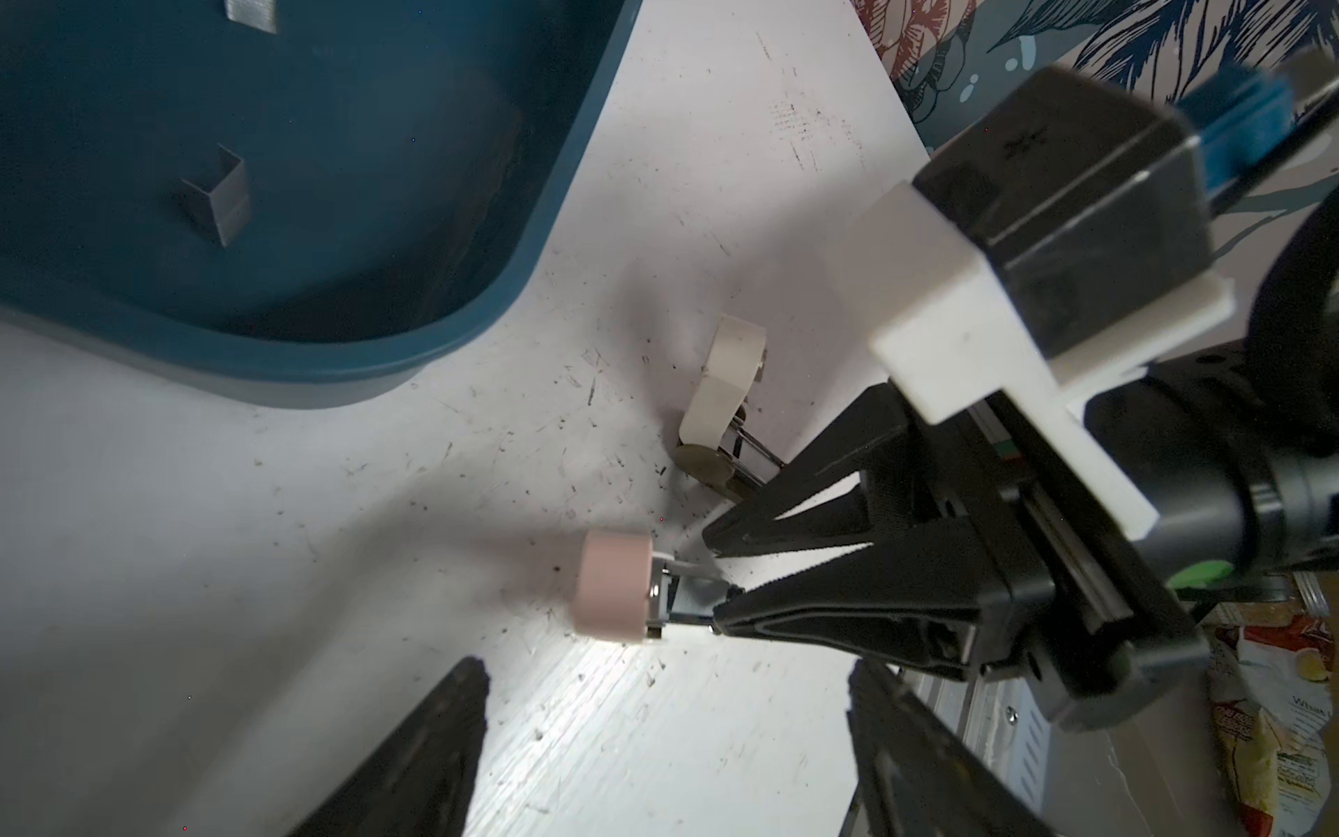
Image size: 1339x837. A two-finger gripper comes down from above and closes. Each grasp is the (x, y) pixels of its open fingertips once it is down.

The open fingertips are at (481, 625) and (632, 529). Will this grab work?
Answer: Yes

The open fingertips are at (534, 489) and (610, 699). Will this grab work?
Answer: Yes

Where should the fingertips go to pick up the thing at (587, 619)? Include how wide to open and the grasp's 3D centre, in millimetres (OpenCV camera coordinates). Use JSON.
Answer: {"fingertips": [[475, 544], [665, 644]], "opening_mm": 71, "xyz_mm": [-27, 55, 146]}

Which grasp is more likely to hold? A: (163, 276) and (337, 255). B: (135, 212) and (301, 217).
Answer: B

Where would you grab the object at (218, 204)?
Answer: [[161, 159], [280, 257]]

